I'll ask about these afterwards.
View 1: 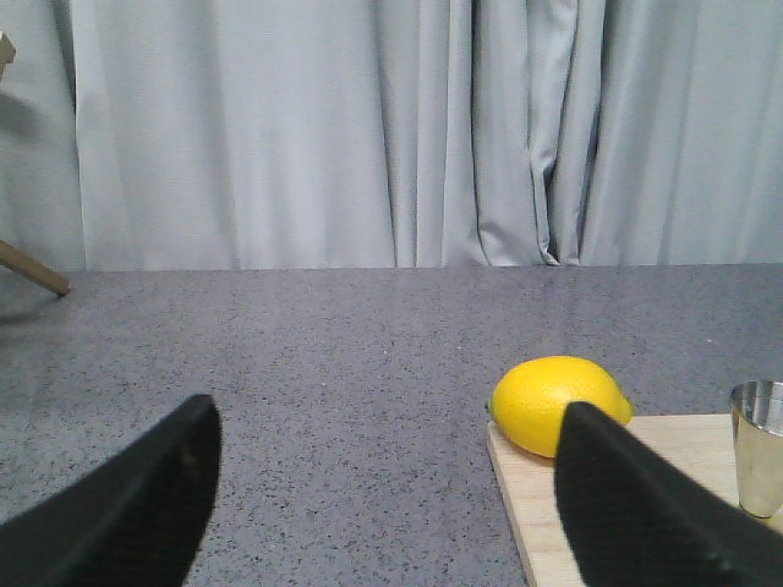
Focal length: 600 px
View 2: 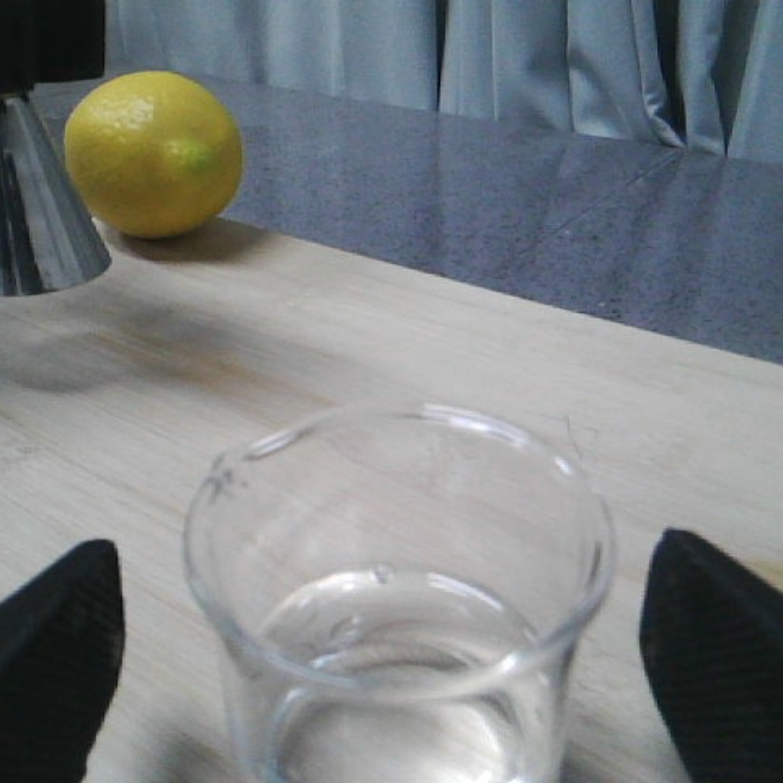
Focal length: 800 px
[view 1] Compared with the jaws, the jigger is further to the right in the image.
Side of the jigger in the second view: left.
